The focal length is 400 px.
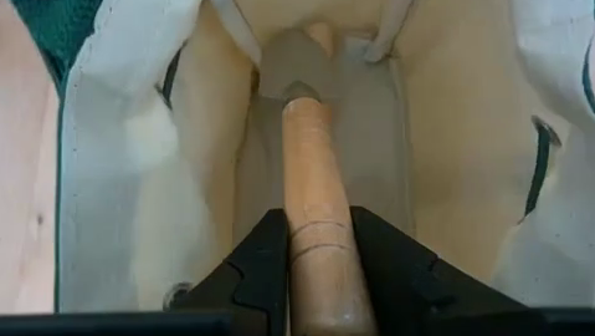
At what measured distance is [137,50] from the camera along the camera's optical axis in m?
0.097

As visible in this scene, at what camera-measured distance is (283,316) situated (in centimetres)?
7.7

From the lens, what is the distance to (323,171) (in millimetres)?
107

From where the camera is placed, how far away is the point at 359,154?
21.6cm

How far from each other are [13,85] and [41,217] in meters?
0.083

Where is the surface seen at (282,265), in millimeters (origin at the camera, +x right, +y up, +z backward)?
(-3, -18, -74)

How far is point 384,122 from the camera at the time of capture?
0.217 m

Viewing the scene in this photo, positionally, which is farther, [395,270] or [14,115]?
[14,115]

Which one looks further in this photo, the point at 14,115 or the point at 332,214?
the point at 14,115

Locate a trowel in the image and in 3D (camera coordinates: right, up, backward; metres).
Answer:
(312, 210), at (0.003, -0.010, -0.094)

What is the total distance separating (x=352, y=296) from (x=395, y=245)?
0.044 ft

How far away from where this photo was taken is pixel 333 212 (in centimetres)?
9.5

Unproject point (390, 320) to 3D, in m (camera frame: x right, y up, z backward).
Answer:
(0.016, -0.027, -0.073)

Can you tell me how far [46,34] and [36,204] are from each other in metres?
0.177

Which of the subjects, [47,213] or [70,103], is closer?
[70,103]

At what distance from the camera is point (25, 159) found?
0.749 feet

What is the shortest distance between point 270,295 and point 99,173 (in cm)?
5.6

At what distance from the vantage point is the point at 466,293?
64 mm
